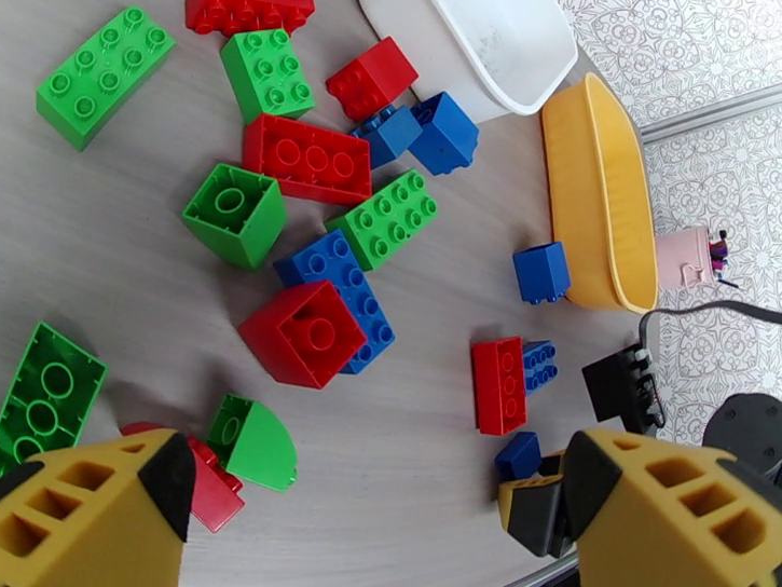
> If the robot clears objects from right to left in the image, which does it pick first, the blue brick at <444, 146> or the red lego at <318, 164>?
the blue brick
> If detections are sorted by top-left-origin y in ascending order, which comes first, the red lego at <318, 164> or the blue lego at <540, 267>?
the red lego
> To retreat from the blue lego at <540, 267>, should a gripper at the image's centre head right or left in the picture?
left
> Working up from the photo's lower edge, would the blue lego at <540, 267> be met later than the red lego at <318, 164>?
no
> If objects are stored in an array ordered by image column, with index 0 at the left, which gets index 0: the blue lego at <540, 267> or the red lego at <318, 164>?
the red lego
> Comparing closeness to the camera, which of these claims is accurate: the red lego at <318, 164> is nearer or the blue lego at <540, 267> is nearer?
the red lego is nearer
